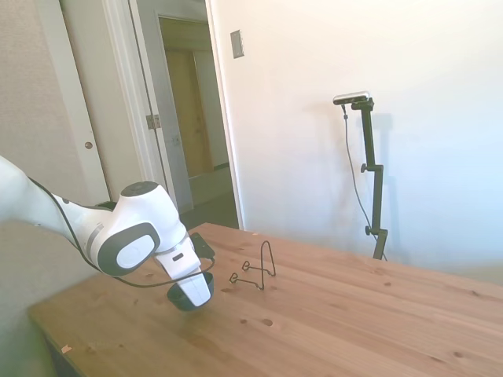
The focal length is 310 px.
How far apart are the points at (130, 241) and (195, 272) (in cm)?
14.7
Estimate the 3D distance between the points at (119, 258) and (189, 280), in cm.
14.1
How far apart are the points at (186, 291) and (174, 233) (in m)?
0.12
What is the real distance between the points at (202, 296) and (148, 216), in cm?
19.6
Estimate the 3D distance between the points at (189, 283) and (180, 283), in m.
0.02
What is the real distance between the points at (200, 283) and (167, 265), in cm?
7.6
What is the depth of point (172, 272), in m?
0.59
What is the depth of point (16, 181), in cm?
41.5
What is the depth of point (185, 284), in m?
0.60
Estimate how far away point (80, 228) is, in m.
0.58
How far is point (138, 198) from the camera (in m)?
0.55
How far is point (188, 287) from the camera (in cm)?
59.9
